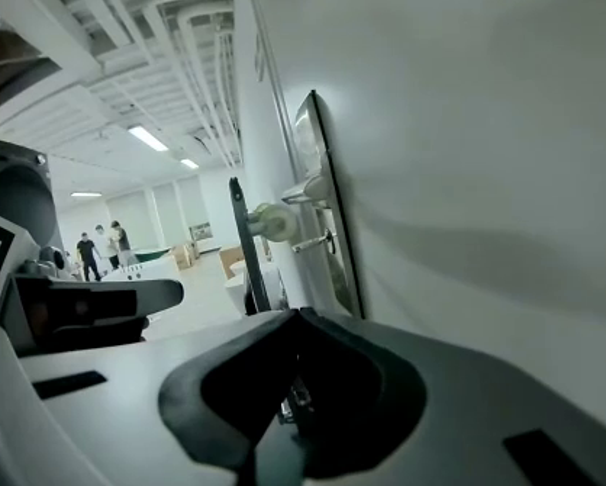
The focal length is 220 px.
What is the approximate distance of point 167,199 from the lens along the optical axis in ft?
16.29

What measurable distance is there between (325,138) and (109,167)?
4854mm

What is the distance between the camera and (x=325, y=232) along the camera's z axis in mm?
325

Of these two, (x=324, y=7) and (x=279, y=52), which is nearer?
(x=324, y=7)

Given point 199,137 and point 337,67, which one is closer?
point 337,67

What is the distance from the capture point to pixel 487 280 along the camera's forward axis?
4.26 inches

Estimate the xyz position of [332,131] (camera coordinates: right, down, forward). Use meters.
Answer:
(0.035, -0.128, 0.229)

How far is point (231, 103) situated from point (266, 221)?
7.403 ft

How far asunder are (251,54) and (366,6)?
2.562 ft

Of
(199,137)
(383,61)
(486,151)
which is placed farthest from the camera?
(199,137)

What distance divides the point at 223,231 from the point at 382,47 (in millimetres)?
5431

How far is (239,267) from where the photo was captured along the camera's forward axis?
2.99m

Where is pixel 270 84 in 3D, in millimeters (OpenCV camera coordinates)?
(-92, -433, 502)

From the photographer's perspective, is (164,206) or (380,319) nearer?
(380,319)

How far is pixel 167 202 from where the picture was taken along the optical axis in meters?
4.98

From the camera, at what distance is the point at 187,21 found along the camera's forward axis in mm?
779

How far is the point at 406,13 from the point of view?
8.1cm

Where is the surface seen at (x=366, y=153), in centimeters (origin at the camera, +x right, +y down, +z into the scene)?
(5.9, -8.2, 18.6)

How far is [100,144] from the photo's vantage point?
2.26m

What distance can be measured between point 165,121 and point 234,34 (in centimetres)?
195.0

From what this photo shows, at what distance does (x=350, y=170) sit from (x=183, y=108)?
9.590 ft

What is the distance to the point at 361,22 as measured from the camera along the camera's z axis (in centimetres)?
11.4

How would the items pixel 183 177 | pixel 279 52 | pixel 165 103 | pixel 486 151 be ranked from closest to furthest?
pixel 486 151
pixel 279 52
pixel 165 103
pixel 183 177
